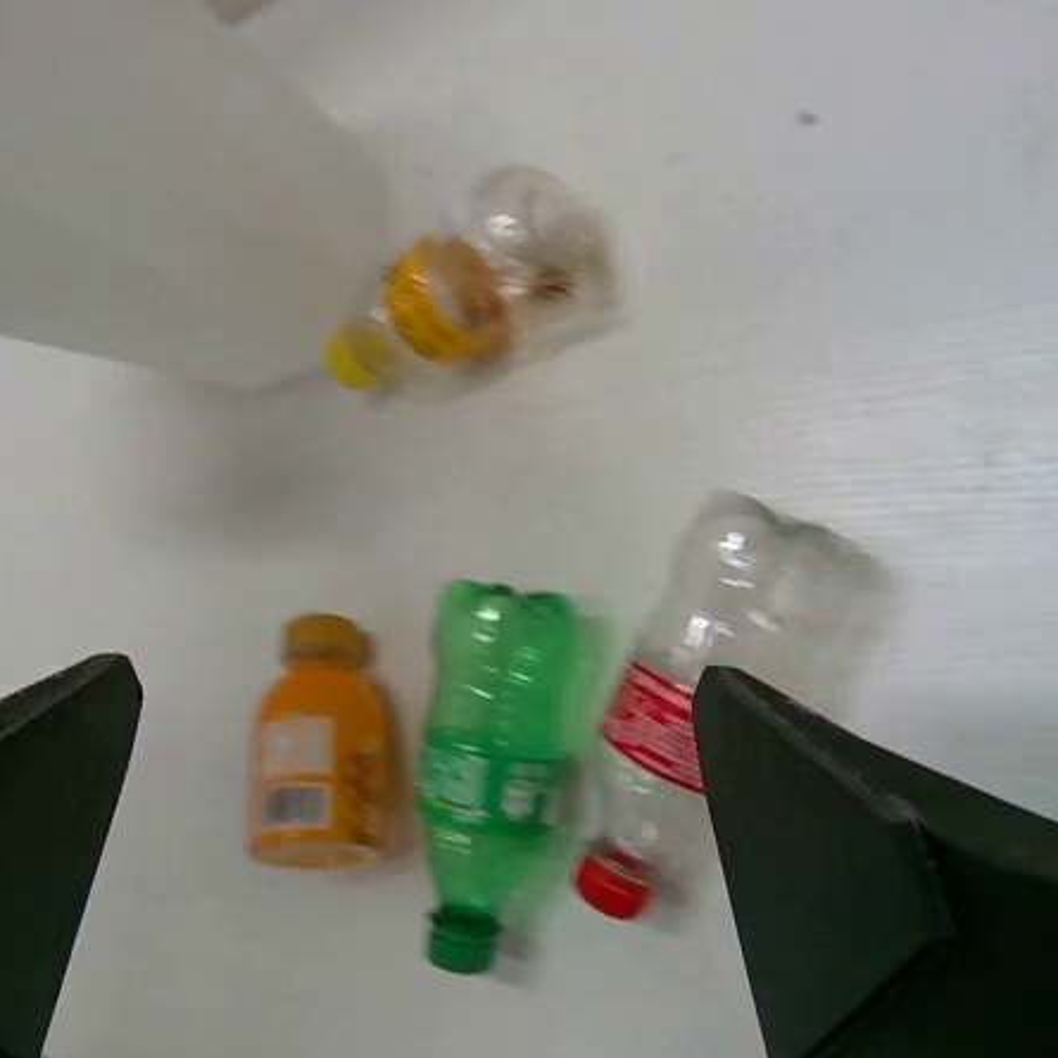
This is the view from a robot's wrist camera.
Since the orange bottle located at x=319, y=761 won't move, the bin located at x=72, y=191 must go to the right in the image to meet it.
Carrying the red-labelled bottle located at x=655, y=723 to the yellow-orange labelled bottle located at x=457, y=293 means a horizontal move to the left in the frame.
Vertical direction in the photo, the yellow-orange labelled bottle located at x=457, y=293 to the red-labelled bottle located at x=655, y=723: down.
